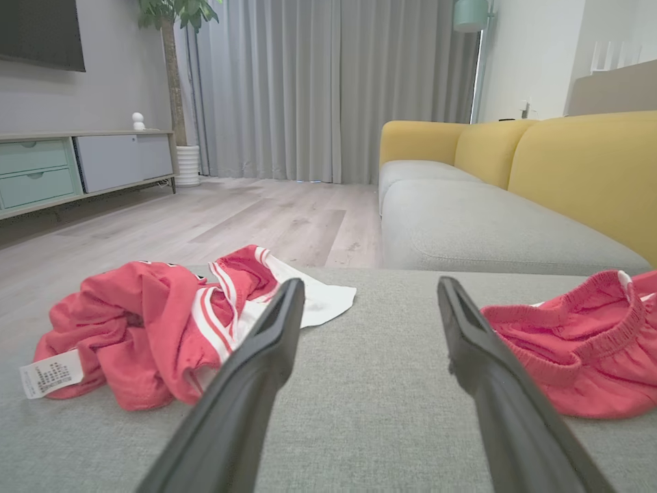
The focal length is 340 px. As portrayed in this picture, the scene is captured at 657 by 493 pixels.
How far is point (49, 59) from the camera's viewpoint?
207.7cm

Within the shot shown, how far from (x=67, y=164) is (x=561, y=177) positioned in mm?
2393

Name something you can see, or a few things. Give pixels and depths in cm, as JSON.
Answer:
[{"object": "low cabinet", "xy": [34, 172], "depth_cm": 177.8}]

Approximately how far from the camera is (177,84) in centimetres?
307.4

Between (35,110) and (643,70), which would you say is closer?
(643,70)

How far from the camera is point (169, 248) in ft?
5.513

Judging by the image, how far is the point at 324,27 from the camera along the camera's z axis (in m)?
3.366

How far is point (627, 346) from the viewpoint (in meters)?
0.230

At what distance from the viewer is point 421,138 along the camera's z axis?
2750 millimetres

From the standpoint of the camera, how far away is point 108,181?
2.228m

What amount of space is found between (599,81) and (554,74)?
42.3 centimetres

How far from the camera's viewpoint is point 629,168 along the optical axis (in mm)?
794

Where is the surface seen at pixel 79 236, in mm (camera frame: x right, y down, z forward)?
(-1281, -49, 1863)

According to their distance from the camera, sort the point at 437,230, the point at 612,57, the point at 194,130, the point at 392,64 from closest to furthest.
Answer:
the point at 437,230, the point at 612,57, the point at 392,64, the point at 194,130

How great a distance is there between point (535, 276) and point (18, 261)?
193.3 centimetres

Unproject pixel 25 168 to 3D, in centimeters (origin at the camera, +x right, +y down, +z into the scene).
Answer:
(-144.3, -37.4, 173.1)

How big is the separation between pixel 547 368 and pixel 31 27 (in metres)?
2.796

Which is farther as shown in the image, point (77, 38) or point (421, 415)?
point (77, 38)
